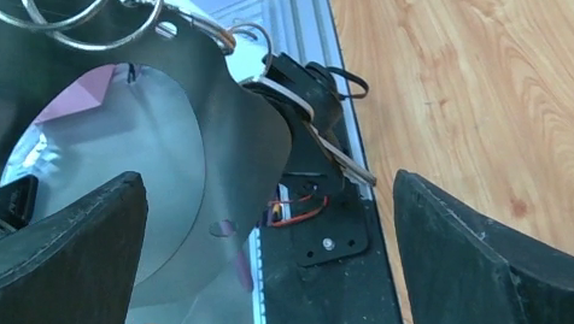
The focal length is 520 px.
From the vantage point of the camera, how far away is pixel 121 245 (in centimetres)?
12.6

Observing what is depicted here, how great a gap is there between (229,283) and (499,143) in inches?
11.23

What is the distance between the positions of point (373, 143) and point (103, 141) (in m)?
0.38

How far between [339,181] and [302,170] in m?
0.05

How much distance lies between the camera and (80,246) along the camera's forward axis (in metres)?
0.10

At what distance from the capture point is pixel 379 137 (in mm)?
527

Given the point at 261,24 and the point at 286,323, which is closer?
the point at 286,323

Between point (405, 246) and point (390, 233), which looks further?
point (390, 233)

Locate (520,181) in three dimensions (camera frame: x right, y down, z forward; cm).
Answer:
(19.9, 1.6, 45.0)

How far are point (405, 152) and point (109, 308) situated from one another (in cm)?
42.2

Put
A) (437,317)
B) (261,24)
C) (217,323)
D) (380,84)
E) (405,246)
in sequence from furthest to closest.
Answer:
(261,24), (380,84), (217,323), (405,246), (437,317)

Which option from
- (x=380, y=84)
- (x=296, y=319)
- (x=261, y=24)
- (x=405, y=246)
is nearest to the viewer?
(x=405, y=246)

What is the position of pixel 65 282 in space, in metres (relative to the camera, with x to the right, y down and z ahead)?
(-0.040, 0.022, 0.093)

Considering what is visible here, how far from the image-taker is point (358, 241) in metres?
0.47

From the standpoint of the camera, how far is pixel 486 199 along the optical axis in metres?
0.45

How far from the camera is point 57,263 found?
9.0cm

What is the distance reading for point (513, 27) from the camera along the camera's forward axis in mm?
527

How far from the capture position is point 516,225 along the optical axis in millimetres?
434

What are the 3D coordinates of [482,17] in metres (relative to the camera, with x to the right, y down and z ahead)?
(0.209, -0.155, 0.547)

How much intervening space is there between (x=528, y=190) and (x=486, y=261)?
396 millimetres

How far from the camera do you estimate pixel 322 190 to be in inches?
19.60

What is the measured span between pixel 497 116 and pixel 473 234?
42.7 cm
